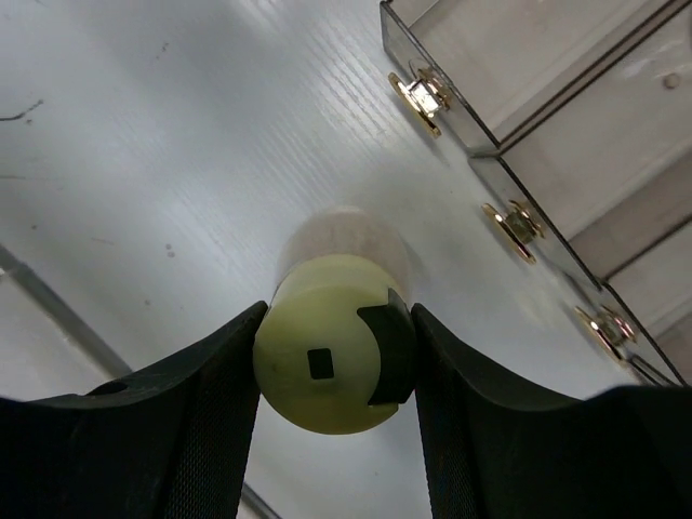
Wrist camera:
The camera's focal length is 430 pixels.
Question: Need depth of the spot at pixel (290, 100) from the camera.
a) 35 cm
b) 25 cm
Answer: b

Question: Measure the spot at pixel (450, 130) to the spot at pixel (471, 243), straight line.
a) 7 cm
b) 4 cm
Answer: a

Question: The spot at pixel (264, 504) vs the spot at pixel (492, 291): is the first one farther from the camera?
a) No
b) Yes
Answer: b

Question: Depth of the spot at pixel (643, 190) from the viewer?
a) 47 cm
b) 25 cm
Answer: b

